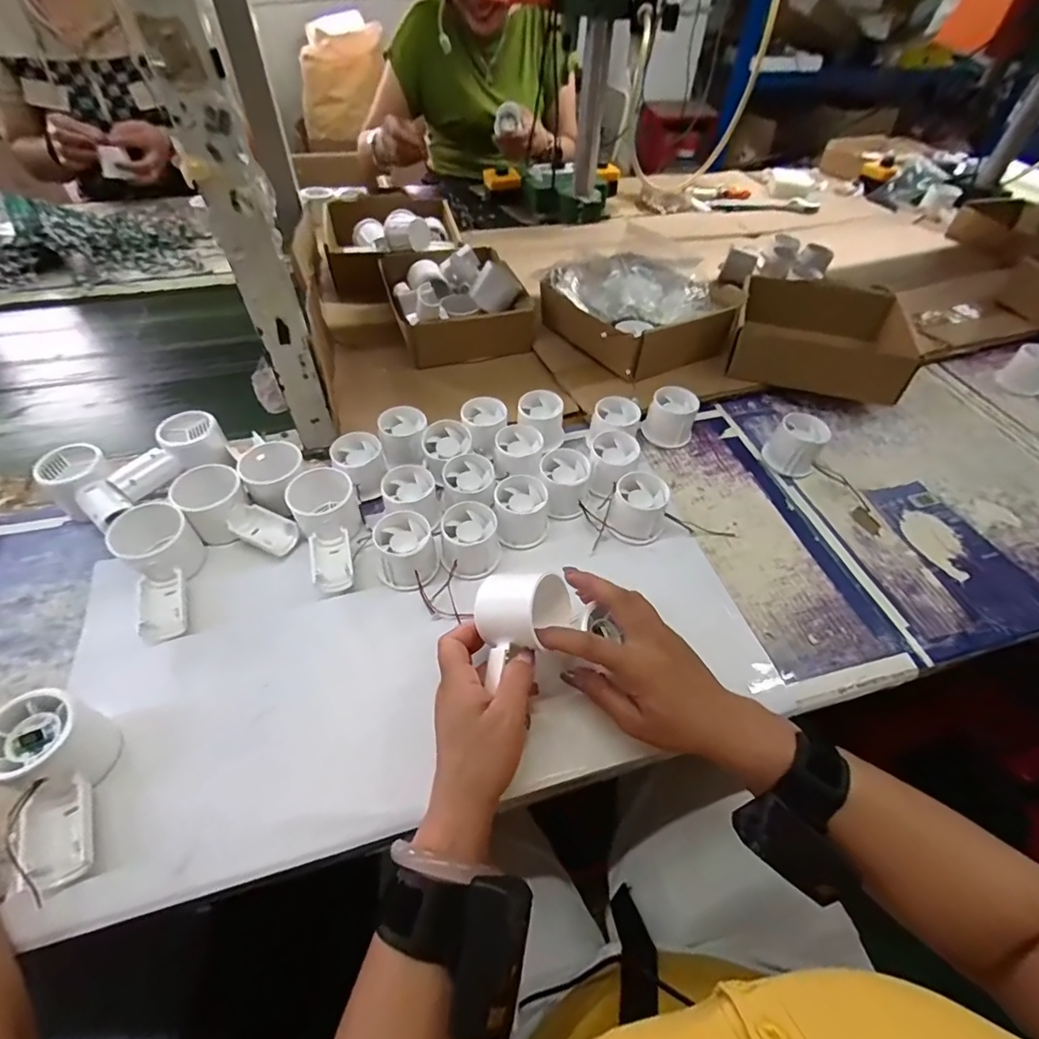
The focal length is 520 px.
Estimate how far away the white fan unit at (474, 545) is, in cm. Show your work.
Edge pixels: (469, 500), (469, 580)
Real size: about 7.5 cm
Size in the image = 580 - 500 = 80 px
Depth = focal length * real size / size in the image = 520 * 7.5 / 80 = 48.8 cm
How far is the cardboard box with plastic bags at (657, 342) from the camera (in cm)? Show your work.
Edge pixels: (540, 282), (723, 350)
Real size: about 27.7 cm
Size in the image = sqrt((723 - 540)^2 + (350 - 282)^2) = 195 px
Depth = focal length * real size / size in the image = 520 * 27.7 / 195 = 73.9 cm
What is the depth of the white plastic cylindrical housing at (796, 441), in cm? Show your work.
Edge pixels: (813, 415), (777, 473)
Real size: about 7.8 cm
Size in the image = sqrt((813 - 777)^2 + (473 - 415)^2) = 68 px
Depth = focal length * real size / size in the image = 520 * 7.8 / 68 = 59.6 cm
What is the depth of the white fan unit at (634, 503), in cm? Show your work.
Edge pixels: (648, 471), (627, 543)
Real size: about 7.5 cm
Size in the image = sqrt((648 - 627)^2 + (543 - 471)^2) = 75 px
Depth = focal length * real size / size in the image = 520 * 7.5 / 75 = 52.0 cm
